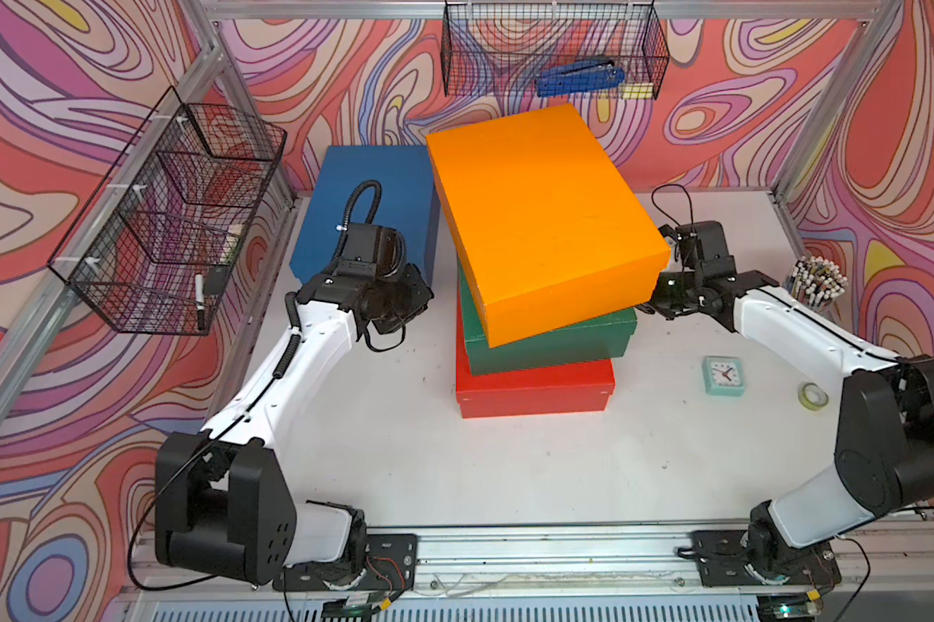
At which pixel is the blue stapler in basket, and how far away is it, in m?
(583, 76), 0.830 m
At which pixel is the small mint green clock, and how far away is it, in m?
(722, 376), 0.914 m
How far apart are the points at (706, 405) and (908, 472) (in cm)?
46.6
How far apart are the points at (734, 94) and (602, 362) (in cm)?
62.5
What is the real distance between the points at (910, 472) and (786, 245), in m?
0.76
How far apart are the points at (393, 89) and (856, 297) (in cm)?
101.0
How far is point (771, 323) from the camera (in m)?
0.58
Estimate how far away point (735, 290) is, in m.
0.64
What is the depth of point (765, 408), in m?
0.90
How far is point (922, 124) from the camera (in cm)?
83.9
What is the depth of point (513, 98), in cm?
109.0
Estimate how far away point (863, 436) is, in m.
0.46
